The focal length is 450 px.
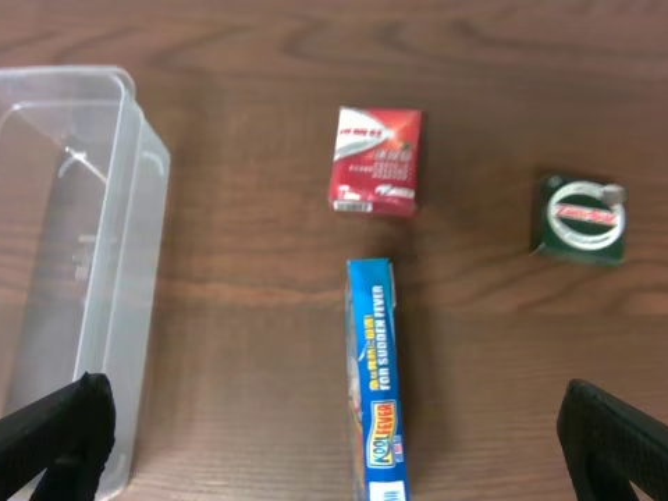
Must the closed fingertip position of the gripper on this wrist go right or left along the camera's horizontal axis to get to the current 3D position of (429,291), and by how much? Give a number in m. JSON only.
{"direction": "right", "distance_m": 0.078}

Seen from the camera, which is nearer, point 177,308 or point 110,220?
point 110,220

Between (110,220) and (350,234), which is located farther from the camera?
(350,234)

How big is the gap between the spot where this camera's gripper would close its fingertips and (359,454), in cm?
18.1

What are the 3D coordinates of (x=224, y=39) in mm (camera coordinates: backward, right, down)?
(-451, -110, -212)

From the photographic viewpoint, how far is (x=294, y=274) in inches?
14.94

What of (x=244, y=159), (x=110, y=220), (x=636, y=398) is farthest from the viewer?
(x=244, y=159)

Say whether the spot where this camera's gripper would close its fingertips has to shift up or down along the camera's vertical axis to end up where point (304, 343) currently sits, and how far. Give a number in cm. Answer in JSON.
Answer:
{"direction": "down", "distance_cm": 4.0}

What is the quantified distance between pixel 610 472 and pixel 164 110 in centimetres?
44.6

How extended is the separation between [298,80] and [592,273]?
31.2 cm

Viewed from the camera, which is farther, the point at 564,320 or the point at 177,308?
the point at 177,308

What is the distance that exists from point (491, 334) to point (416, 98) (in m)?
0.222

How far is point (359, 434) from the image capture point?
26.2cm

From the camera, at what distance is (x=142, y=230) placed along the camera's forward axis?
356mm

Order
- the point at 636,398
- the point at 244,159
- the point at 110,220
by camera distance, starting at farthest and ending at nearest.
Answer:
the point at 244,159 → the point at 636,398 → the point at 110,220

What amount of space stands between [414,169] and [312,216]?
9.6 centimetres

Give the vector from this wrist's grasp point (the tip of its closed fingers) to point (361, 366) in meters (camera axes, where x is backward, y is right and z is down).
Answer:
(-0.161, 0.015, 0.031)

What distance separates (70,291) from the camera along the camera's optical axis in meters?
0.387

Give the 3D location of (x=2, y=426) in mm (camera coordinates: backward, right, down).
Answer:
(-69, -51, 27)

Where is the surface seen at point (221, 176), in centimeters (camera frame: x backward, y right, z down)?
(-40.9, -10.1, -6.8)

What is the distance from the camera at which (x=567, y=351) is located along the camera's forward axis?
348 millimetres

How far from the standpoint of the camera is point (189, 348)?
36.9 centimetres

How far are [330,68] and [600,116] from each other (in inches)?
9.86

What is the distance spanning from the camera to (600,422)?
8.2 centimetres

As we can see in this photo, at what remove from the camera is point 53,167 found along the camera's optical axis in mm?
419

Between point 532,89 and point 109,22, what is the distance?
42.9cm

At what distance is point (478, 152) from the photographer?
15.70 inches
